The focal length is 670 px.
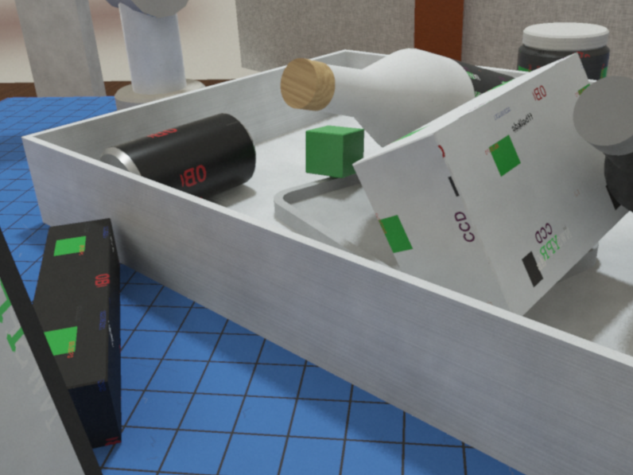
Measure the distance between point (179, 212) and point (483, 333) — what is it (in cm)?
21.1

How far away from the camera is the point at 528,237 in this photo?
34.4 cm

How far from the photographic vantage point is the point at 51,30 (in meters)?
2.27

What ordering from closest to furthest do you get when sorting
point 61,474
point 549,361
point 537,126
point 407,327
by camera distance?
point 61,474 < point 549,361 < point 407,327 < point 537,126

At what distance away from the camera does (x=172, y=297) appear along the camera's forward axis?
1.462 ft

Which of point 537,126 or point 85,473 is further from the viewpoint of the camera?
point 537,126

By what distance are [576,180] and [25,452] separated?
1.025 ft

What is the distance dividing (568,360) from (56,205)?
0.42m

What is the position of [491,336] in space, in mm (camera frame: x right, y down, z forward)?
(73, 41, 280)

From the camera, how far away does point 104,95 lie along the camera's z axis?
242.9 cm

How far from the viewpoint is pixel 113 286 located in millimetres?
412

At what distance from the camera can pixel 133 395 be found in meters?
0.36

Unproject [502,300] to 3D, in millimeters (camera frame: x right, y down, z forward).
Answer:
(91, 31, 327)

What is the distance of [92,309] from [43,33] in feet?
7.21

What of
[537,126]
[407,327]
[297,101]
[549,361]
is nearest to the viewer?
[549,361]

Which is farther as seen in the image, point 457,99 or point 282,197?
point 282,197

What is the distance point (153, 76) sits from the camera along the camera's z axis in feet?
2.62

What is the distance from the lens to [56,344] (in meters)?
0.34

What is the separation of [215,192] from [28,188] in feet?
0.66

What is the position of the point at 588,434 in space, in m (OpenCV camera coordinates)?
(0.107, 0.078, 0.265)

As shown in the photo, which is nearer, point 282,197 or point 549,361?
point 549,361

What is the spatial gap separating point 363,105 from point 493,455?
9.07 inches

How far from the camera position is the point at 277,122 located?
0.74 meters
